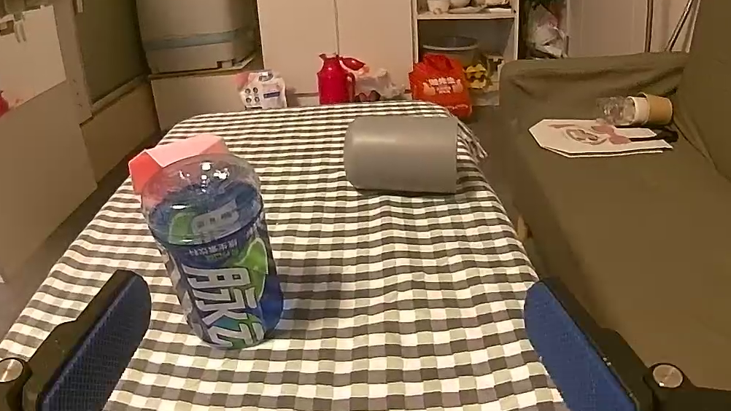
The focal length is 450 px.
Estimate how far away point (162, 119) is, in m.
2.120
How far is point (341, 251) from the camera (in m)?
0.354
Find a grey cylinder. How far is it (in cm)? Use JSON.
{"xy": [390, 154], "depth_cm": 40.1}
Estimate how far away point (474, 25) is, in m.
2.100
